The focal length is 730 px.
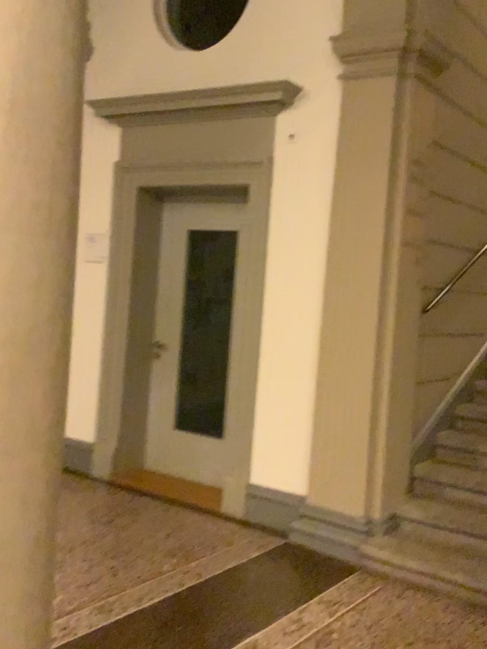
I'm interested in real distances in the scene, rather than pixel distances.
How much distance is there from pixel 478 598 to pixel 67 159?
282 cm

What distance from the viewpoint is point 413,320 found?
433cm

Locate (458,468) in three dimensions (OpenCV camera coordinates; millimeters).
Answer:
(1314, 879, 4468)

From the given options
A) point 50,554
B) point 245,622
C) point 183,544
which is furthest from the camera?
point 183,544

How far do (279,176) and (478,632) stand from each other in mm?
2773

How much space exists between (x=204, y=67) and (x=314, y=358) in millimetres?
2069

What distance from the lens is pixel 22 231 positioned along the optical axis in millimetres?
2183

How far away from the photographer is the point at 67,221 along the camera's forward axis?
2.22 metres

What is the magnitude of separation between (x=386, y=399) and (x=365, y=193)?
3.90ft

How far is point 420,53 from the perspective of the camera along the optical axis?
4.06 meters

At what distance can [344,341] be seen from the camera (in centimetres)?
429

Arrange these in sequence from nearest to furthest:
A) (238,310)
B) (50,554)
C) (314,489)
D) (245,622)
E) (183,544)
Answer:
(50,554)
(245,622)
(183,544)
(314,489)
(238,310)

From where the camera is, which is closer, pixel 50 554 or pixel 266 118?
pixel 50 554

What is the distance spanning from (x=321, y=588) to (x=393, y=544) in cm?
60

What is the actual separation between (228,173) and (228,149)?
16cm

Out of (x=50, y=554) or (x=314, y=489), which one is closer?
(x=50, y=554)

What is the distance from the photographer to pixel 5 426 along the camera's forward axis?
2.21 m

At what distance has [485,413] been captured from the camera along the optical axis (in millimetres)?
4945

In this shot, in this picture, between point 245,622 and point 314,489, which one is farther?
point 314,489

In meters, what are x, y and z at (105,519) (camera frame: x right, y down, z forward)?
(-0.84, 1.18, 4.51)

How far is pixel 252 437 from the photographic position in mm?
4746

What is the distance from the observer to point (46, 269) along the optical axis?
7.29 ft

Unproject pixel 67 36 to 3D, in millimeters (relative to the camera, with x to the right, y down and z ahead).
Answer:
(-529, -866, 2179)
